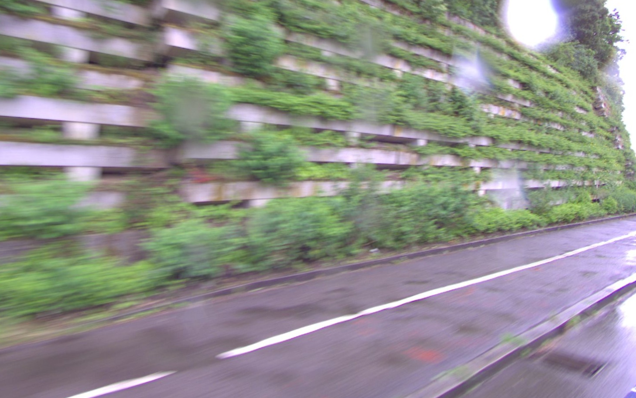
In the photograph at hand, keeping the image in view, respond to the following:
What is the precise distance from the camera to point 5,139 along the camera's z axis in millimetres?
4919

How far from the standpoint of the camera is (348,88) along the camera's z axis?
8792 millimetres

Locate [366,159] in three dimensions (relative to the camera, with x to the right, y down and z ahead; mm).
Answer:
(940, -744, 8504)

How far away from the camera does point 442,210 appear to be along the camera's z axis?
27.6ft

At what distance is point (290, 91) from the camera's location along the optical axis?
7.78 metres

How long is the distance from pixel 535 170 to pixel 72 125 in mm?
13112

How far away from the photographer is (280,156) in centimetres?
638

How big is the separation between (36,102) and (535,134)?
13.8 m

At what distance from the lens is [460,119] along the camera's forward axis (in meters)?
11.1

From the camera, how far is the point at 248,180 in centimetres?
645

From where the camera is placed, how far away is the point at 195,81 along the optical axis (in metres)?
5.89

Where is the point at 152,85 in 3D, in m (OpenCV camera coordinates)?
(-2.53, -1.66, 6.43)

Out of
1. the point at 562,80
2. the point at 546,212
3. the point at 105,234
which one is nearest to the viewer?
the point at 105,234

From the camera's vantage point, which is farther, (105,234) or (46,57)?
(46,57)

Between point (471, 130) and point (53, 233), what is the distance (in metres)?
9.71

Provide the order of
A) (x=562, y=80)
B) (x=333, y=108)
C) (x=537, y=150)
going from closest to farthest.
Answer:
(x=333, y=108), (x=537, y=150), (x=562, y=80)

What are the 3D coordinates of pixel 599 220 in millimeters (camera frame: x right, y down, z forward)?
(9179, 672, 14671)

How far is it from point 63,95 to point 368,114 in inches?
211

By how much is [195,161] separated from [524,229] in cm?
833

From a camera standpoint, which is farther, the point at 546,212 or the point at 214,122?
the point at 546,212

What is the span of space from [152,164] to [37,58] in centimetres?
191

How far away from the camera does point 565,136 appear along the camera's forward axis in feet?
53.6

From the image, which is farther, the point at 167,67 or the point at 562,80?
the point at 562,80
